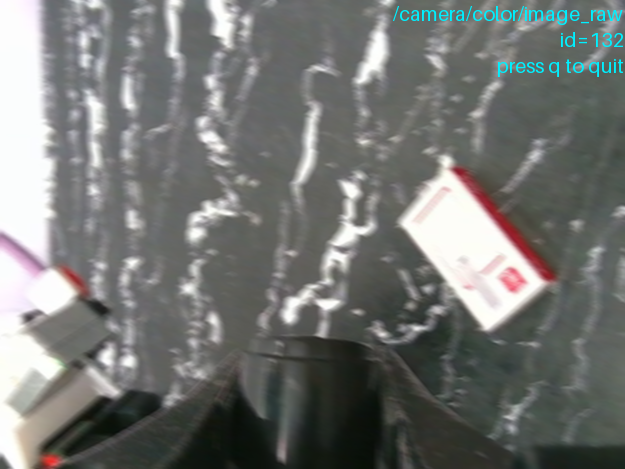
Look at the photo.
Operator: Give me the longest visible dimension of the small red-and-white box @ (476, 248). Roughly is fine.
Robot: Approximately 7 cm
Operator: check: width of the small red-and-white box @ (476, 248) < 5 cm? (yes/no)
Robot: Yes
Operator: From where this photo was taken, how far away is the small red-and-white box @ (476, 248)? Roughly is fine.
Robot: Approximately 26 cm
